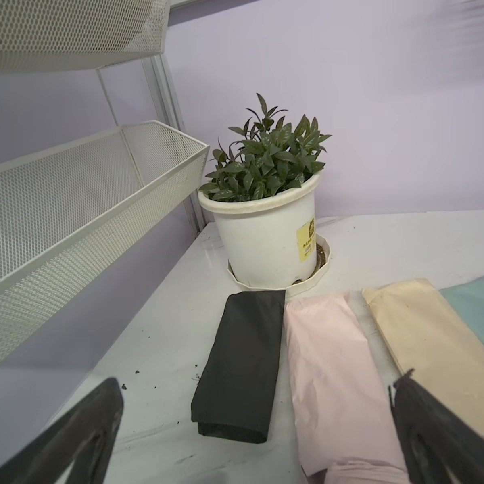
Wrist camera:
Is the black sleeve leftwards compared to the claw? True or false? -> true
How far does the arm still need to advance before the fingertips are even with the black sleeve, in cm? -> 12.5 cm
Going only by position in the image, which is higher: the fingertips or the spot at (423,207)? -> the spot at (423,207)
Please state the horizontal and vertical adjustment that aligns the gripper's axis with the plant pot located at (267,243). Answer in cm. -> 0.5 cm right and 6.7 cm down
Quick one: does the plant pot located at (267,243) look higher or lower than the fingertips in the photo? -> higher
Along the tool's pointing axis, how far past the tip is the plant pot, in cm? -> 23.1 cm
